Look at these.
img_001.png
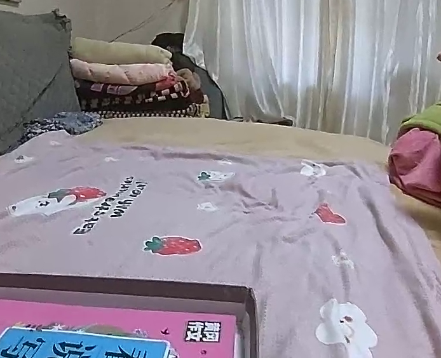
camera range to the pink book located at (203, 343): 0.32 meters
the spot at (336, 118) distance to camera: 2.77 meters
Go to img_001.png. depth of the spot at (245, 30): 2.67 meters
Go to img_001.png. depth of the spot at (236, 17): 2.65 meters
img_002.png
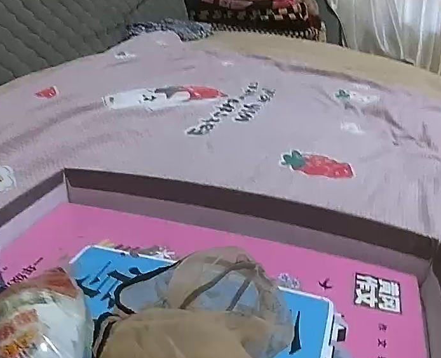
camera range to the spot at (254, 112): 0.53 meters
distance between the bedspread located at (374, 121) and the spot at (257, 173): 0.29 meters
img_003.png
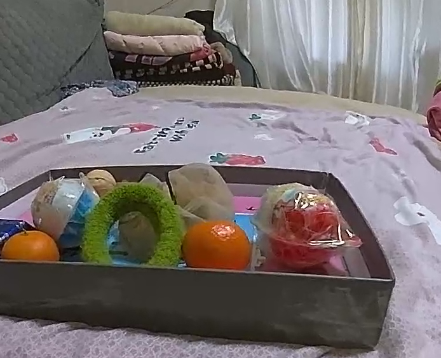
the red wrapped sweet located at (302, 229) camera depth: 0.22 meters
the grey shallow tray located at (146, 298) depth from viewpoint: 0.18 meters
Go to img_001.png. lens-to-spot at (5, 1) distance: 1.59 meters
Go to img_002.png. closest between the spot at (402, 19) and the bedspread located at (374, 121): the bedspread located at (374, 121)
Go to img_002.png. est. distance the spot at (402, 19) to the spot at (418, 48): 0.22 meters
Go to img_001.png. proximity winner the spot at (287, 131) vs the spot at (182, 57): the spot at (287, 131)
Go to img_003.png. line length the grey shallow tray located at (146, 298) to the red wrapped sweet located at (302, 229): 0.10 meters
